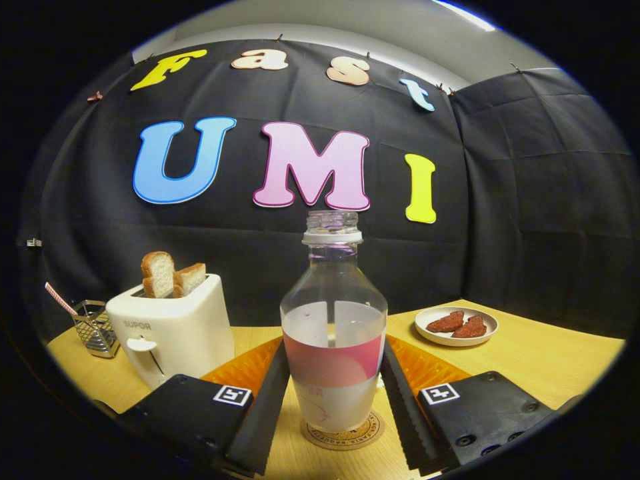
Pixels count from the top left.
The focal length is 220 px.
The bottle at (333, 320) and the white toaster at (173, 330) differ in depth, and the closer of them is the bottle.
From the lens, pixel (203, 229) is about 0.492 metres away.
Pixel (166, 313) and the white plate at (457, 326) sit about 0.532 metres from each other.
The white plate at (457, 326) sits 0.388 metres from the camera.
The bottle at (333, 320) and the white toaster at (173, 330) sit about 0.166 metres from each other.
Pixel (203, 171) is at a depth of 0.488 metres.
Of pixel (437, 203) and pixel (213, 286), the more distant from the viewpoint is pixel (437, 203).
